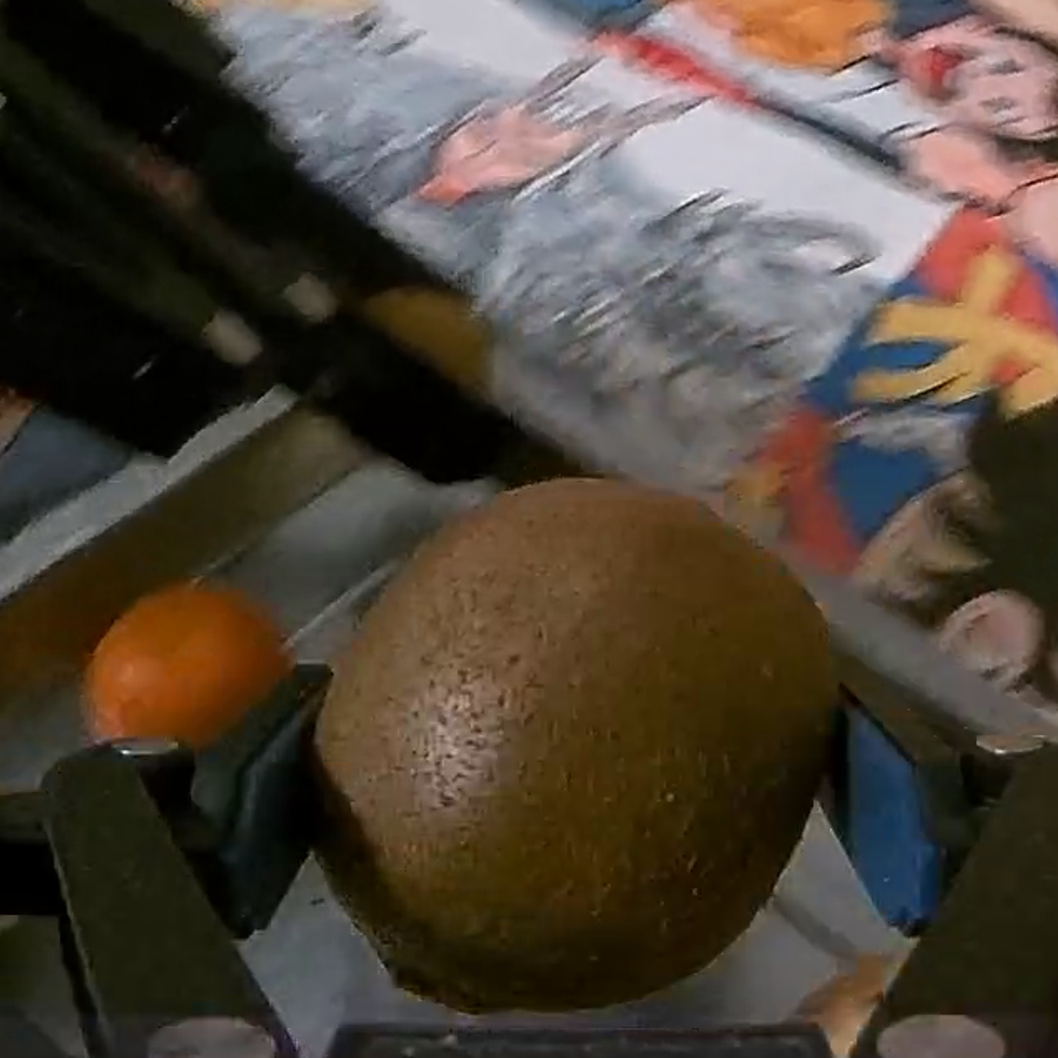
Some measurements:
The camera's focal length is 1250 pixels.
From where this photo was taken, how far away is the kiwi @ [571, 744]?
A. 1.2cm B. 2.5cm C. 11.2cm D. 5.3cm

C

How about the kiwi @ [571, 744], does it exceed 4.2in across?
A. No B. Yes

A

